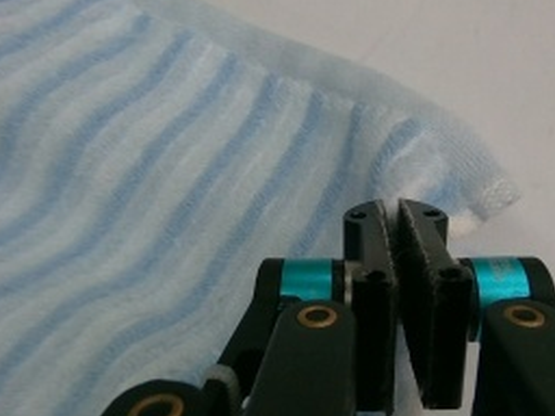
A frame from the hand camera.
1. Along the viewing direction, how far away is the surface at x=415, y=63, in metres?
0.174 m.
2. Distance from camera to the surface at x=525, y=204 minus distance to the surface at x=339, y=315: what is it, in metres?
0.072 m.
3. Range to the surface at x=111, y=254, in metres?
0.132 m.
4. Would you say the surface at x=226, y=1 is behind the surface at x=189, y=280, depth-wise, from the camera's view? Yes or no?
Yes.
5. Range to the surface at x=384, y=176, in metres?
0.131 m.
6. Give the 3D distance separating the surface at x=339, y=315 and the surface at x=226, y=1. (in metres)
0.172 m.
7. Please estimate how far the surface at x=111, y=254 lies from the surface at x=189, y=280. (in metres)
0.024 m.
